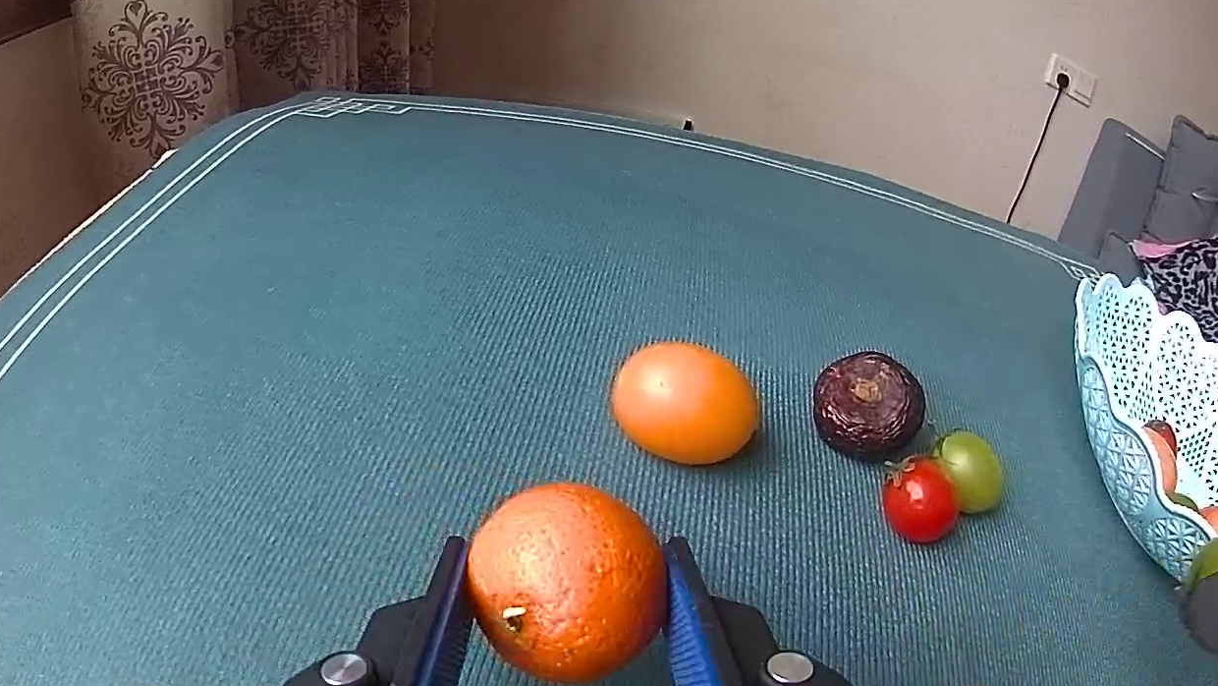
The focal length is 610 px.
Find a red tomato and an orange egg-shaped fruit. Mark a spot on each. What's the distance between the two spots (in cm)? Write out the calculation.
Red tomato: pixel (920, 507), depth ≈ 16.4 cm
Orange egg-shaped fruit: pixel (680, 396), depth ≈ 17.0 cm
Offset in the image plane ≈ 8.6 cm
Depth offset = 17.0 − 16.4 = 0.6 cm
Straight-line distance = √(offset in the image plane² + depth offset²) = √(8.6² + 0.6²) = 8.6 cm
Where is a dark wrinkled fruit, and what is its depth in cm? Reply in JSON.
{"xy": [865, 396], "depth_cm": 19.2}
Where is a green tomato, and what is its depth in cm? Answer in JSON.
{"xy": [969, 463], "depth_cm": 17.2}
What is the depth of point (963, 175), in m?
1.20
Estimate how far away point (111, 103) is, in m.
0.37
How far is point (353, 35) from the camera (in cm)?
74.0
